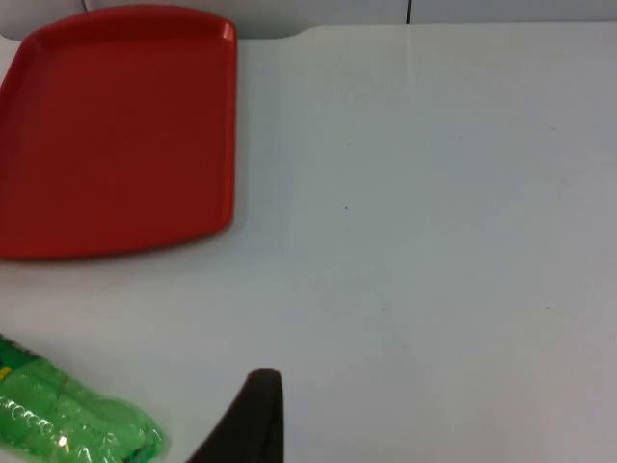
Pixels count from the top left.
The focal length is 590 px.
how far away is the spot at x=610, y=168 from the camera in this shot
Use cm. Leave out the unit.
Answer:
54.8
Out of the spot at x=340, y=112 and the spot at x=191, y=314, which one is the farther away?
Answer:
spot at x=340, y=112
Guess how far the spot at x=175, y=18 is from the lens. Use cm. Leave out the unit.
Answer:
70.8
Give the depth of the spot at x=340, y=187 relative to the camera. Use cm. Leave out the unit.
Answer:
54.6
How far off is the spot at x=418, y=26 from whoever took this picture? Use cm. Leave out the unit.
Answer:
71.8
How far would I have to move to get from the spot at x=340, y=187 to the spot at x=486, y=70 in a straight line? Use cm. Leave out the unit.
Answer:
24.3
Depth estimate for the spot at x=486, y=70, please. Use cm. Leave out the unit.
Answer:
65.4
